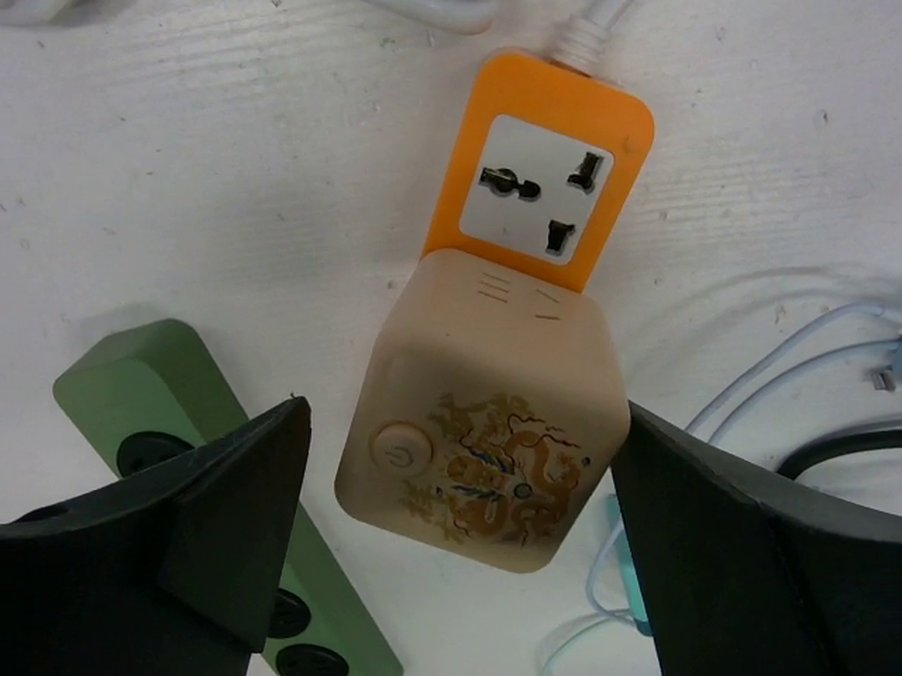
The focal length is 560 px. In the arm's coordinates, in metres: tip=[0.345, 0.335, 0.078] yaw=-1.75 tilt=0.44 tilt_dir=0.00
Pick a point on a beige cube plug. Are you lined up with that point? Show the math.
Beige cube plug: pixel (489, 426)
Going straight down, the gripper lands at: (457, 413)
Offset right in the picture ≈ 0.009 m
Offset up in the picture ≈ 0.015 m (measured parallel to the ground, though from here the point appears below the landing spot)
Picture right, in the arm's axes = (cos(yaw), sin(yaw)) = (cos(-1.75), sin(-1.75)) = (-0.178, -0.984)
Picture up, in the arm's axes = (-sin(yaw), cos(yaw)) = (0.984, -0.178)
Move = offset right · picture right + offset up · picture up = 0.009 · (-0.178, -0.984) + 0.015 · (0.984, -0.178) = (0.013, -0.012) m
Target = tip + move = (0.345, 0.335) + (0.013, -0.012) = (0.358, 0.323) m
Length of the move = √(0.013² + (-0.012)²) = 0.018 m
Lined up (within 0.02 m)? 0.018 < 0.02, so yes
